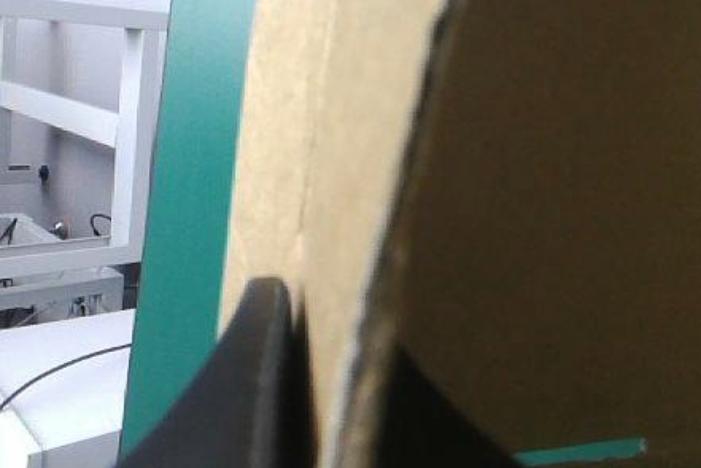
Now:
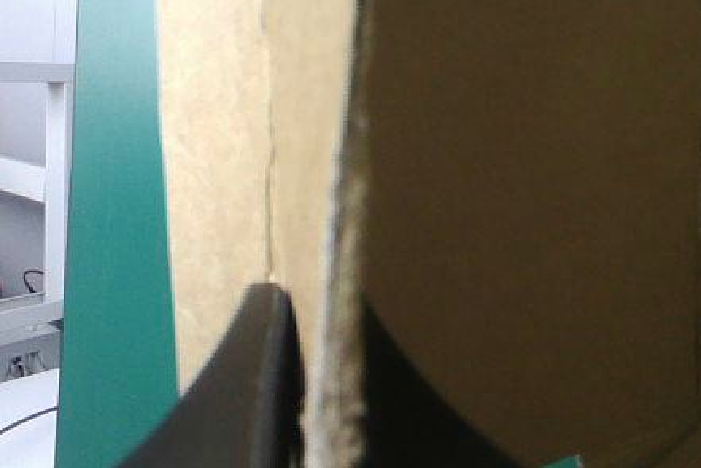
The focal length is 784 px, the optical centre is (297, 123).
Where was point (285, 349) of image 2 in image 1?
on the gripper
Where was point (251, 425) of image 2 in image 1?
on the gripper
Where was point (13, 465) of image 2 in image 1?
[74, 399]
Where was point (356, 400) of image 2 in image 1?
on the gripper
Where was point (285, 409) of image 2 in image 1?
on the gripper
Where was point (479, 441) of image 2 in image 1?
on the gripper
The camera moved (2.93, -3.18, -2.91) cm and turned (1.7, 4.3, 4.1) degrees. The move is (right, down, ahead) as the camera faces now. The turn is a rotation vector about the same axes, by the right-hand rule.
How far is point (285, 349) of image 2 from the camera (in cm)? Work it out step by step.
Same point in image 1: it moves with the camera, so can't triangulate
Depth ≈ 9.4 cm
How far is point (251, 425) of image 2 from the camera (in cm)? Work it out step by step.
Same point in image 1: it moves with the camera, so can't triangulate
Depth ≈ 7.7 cm
